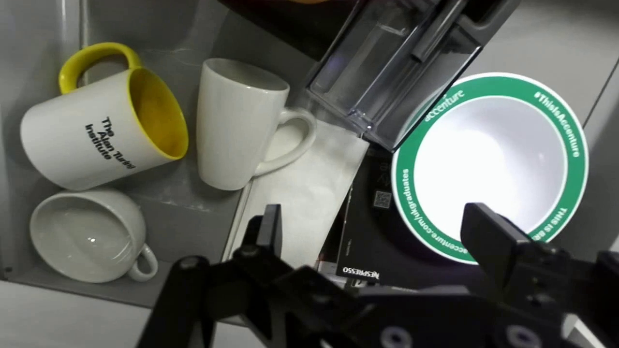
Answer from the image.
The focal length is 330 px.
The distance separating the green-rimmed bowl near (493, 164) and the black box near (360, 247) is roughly 0.15m.
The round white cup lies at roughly 0.35m from the camera.
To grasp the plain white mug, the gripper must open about 0.10m.
